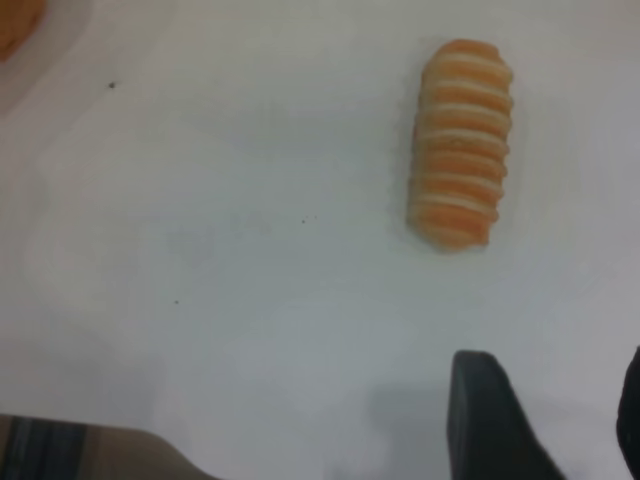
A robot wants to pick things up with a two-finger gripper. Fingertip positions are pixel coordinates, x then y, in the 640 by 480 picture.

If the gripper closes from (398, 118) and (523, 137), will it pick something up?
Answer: Yes

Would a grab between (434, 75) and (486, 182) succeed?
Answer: No

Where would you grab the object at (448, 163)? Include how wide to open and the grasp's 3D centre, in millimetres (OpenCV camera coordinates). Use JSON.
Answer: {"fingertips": [[395, 141], [520, 157]], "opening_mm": 85, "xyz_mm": [98, -66, 419]}

